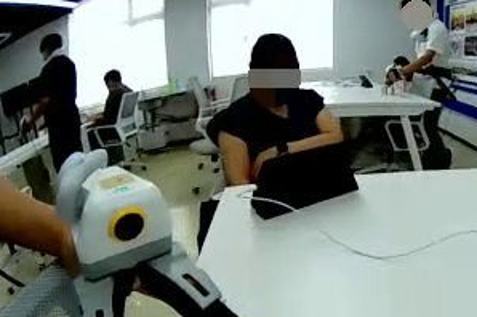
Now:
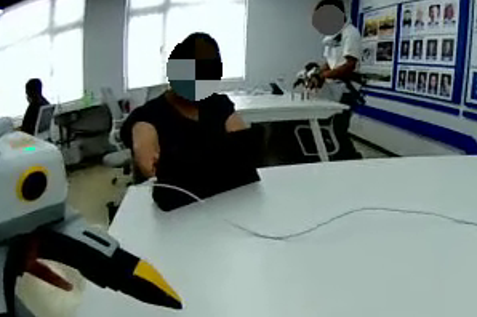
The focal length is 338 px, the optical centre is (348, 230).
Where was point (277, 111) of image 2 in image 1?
[367, 106]
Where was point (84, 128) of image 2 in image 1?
[169, 114]
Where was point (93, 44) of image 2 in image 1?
[175, 33]
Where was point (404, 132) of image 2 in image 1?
out of view
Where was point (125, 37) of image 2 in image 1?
[208, 27]
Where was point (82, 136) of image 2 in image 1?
[167, 122]
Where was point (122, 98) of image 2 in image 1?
[208, 86]
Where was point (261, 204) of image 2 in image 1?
[359, 217]
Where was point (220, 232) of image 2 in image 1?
[319, 247]
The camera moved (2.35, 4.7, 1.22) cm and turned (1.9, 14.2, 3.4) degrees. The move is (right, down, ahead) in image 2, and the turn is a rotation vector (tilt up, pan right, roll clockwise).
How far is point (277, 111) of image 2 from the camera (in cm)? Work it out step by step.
Same point in image 1: (367, 106)
Lens distortion: too large to triangulate
Depth ≈ 201.5 cm
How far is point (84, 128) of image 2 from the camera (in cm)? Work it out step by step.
Same point in image 1: (169, 114)
Lens distortion: too large to triangulate
Depth ≈ 327.3 cm
